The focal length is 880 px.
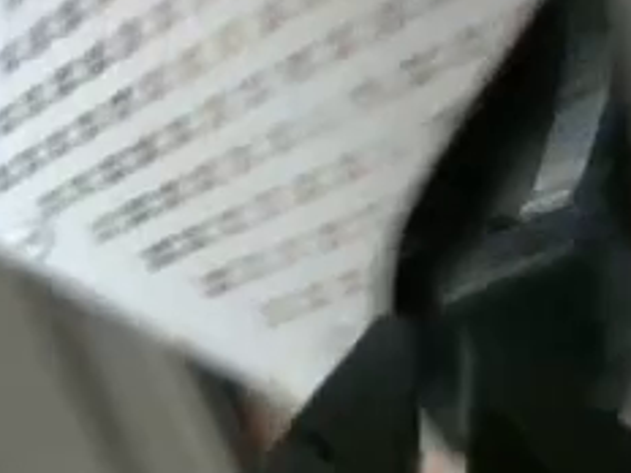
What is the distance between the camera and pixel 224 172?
7.81 inches

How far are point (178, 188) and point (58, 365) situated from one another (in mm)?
1827

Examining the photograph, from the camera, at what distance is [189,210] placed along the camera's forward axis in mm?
207

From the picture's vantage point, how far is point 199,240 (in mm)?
209

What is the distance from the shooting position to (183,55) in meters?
0.191

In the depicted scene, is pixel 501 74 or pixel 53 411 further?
pixel 53 411

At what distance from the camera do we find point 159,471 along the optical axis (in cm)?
190.4

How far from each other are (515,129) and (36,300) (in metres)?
1.857

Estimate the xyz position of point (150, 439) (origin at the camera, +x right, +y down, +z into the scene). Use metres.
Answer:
(-0.342, 0.424, 1.883)

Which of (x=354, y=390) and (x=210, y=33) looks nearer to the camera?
(x=354, y=390)

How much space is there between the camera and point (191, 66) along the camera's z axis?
19.2cm

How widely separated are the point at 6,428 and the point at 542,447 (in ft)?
7.161

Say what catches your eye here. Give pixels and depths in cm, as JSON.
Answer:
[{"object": "thin dark plate", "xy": [534, 216], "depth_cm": 14.3}]

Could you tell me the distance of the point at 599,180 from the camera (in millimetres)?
141

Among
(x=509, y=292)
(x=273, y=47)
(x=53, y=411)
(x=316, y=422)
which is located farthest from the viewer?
(x=53, y=411)

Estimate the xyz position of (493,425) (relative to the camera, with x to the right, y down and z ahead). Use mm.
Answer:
(17, 18, 86)

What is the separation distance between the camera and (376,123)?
0.176 meters

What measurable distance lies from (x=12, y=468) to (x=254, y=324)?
83.10 inches
